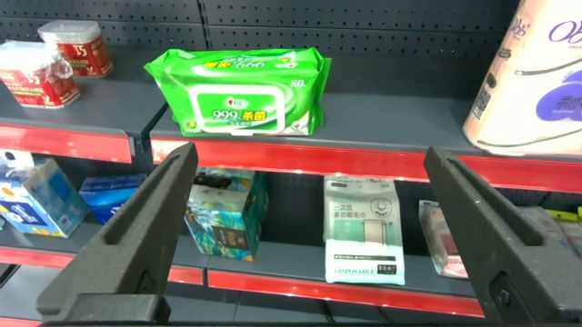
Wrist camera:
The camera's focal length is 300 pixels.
The green wipes pack at (237, 92) is fixed in place; which horizontal direction should the teal box at (43, 207) be shifted to reach it?
[A] right [B] left
A
I need to know whether the green wipes pack at (237, 92) is narrow enough for fingers that open to 5.5 inches. Is it?
[A] Yes [B] No
A
depth check: moving the teal box at (43, 207) to the green wipes pack at (237, 92), does it go closer to the camera or farther from it?
[A] farther [B] closer
B
On the screen, which way vertically is the teal box at (43, 207) from the green wipes pack at (237, 92)? Up or down?
[A] up [B] down
B
